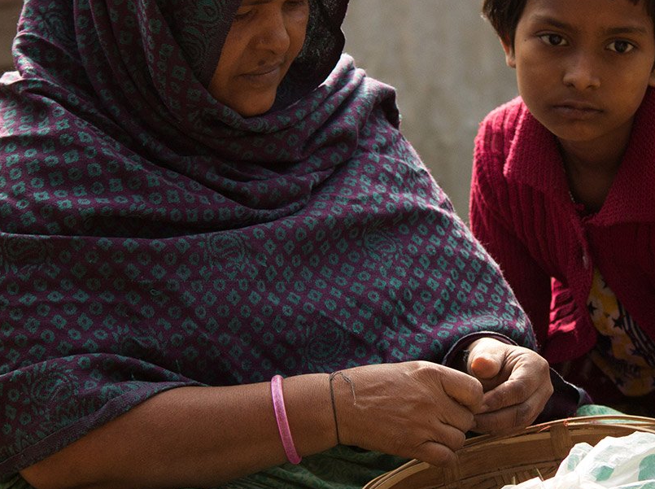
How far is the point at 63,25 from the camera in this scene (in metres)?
2.48

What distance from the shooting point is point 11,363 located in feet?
7.10

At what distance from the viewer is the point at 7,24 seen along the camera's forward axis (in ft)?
24.9

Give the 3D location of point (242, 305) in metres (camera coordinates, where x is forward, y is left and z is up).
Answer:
(2.34, 0.15, -0.11)

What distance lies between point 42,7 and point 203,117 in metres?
0.38

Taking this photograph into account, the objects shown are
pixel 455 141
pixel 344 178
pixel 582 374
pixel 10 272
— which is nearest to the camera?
pixel 10 272

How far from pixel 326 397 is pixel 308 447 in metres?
0.09

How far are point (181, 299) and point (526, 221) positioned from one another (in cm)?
105

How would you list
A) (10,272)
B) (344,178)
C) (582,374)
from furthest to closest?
(582,374) > (344,178) > (10,272)

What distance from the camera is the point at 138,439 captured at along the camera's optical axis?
2158 mm

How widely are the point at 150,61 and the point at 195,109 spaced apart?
12 centimetres

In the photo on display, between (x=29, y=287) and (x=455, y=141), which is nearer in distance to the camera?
(x=29, y=287)

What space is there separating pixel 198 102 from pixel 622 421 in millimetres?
985

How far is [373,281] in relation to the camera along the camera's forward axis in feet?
8.20

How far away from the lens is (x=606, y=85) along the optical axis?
2.67 m

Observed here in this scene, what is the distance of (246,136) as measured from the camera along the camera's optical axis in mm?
2466

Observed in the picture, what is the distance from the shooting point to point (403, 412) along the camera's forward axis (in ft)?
7.30

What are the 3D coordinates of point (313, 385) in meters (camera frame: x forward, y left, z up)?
(2.22, 0.02, -0.24)

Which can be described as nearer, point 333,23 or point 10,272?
point 10,272

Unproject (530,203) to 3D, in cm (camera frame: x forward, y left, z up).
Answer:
(300, -47, 9)

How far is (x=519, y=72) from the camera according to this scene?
9.23ft

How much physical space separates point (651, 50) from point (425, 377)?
3.09 ft
